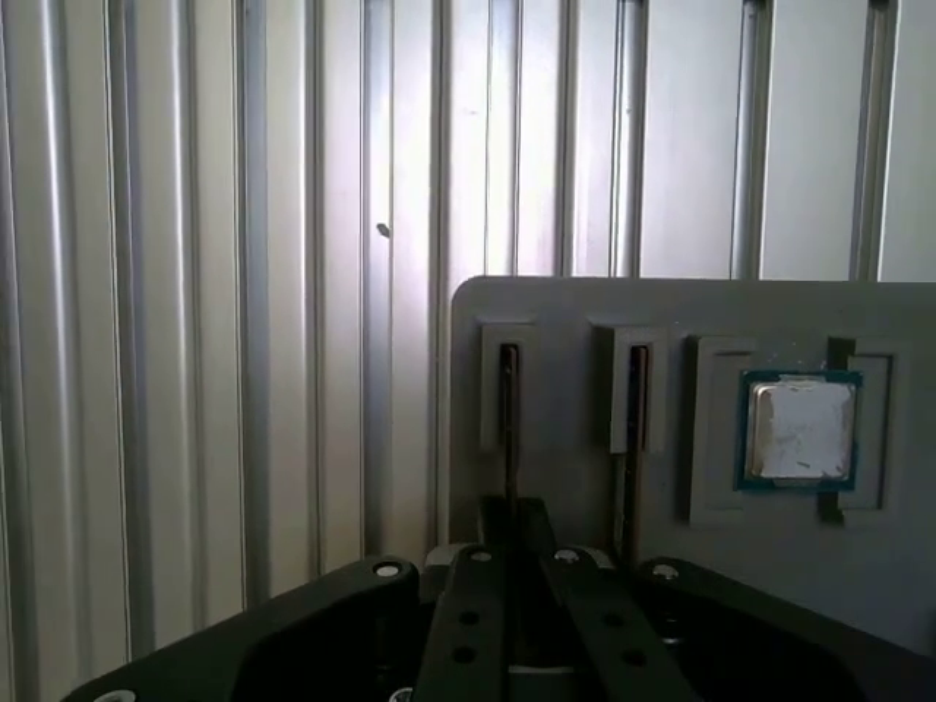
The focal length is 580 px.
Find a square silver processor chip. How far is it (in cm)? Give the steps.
Position in the image: (800, 416)
Opposite edges: (797, 484), (802, 376)
Apparent span = √((802 - 797)² + (484 - 376)²) = 108 px
Actual span ≈ 3.2 cm
Depth = focal length · actual span / apparent span = 580 · 3.2 / 108 = 17.2 cm
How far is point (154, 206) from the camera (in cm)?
18.1
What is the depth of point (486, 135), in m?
0.179
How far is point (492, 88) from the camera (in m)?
0.178
